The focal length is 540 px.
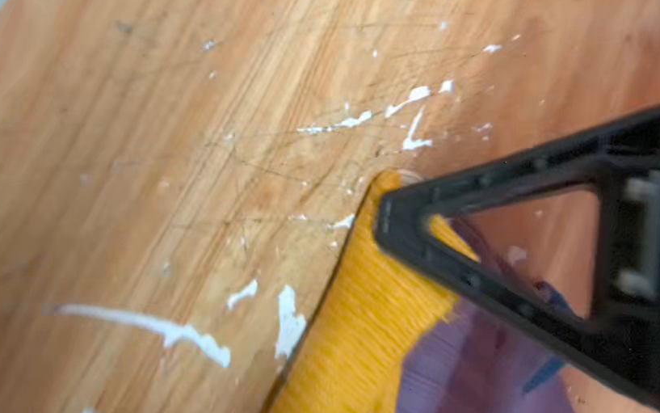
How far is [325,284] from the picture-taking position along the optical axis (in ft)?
0.558

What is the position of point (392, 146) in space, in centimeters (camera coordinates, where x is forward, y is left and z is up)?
(17.8, -2.0, 1.9)

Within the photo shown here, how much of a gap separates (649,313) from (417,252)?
0.190 ft

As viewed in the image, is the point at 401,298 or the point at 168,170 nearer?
the point at 168,170

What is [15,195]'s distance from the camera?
0.102 metres

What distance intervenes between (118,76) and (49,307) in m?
0.046

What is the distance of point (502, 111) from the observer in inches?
8.81

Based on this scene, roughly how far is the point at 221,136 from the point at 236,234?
2.5 cm

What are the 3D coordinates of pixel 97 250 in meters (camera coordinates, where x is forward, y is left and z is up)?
(0.115, 0.050, -0.008)

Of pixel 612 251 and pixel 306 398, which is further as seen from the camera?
pixel 306 398

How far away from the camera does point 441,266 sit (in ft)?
0.502

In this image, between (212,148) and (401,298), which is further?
(401,298)

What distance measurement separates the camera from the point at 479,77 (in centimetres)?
20.6

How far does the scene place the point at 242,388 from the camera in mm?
155

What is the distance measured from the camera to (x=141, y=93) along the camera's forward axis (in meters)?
0.115

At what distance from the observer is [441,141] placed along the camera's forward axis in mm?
198

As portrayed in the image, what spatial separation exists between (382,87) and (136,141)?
0.081 metres

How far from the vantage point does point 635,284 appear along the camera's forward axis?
0.126m

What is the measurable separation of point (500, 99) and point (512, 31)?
0.026 meters

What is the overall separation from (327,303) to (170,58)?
0.270 feet

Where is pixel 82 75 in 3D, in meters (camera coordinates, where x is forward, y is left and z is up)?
(0.105, 0.049, 0.024)
